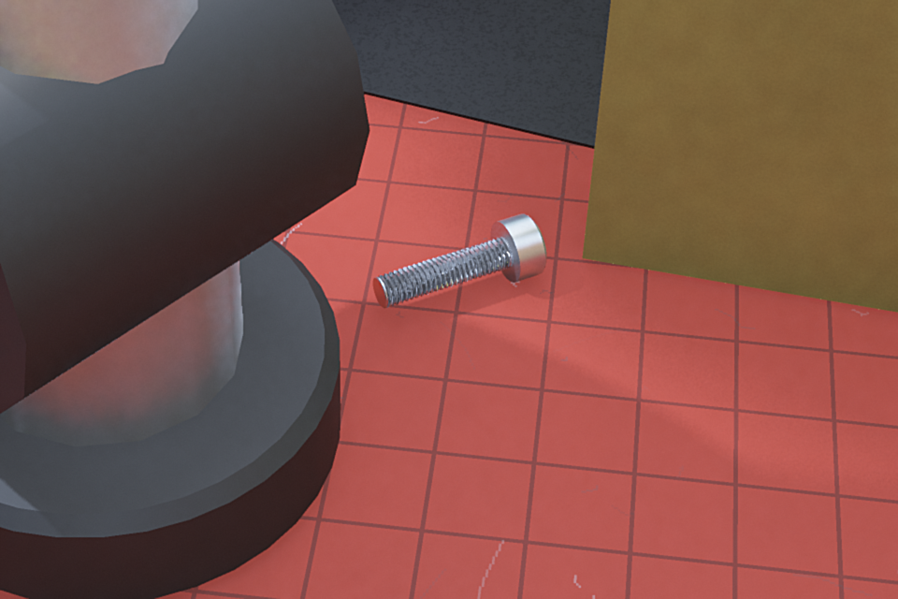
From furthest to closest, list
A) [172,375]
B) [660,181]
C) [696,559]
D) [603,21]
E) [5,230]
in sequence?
[603,21] > [660,181] > [696,559] > [172,375] > [5,230]

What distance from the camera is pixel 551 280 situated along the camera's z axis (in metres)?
0.573

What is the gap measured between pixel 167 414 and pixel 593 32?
0.826 ft

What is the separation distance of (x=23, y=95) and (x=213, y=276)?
7.1 cm

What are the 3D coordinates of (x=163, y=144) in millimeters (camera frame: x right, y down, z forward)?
(-62, -34, 412)

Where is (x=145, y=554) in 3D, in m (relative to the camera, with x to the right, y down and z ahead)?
(-0.074, 0.063, 0.467)

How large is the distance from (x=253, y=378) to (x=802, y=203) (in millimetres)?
168

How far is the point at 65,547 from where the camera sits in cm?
46.2

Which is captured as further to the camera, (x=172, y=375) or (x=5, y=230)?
(x=172, y=375)

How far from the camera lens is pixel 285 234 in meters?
0.584

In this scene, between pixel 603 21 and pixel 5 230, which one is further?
pixel 603 21

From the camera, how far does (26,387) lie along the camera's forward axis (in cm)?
41.5

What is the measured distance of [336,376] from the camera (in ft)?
1.639

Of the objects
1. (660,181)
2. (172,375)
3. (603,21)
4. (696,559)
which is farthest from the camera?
(603,21)

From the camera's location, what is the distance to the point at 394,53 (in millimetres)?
649

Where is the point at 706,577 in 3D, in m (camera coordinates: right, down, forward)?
(0.067, 0.072, 0.495)

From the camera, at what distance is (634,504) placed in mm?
512

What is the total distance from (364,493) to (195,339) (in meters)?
0.073

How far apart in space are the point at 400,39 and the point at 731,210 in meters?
0.155

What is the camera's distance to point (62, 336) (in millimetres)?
411

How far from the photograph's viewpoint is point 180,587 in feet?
1.577

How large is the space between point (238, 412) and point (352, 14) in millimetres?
221

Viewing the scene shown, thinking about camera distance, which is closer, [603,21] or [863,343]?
[863,343]
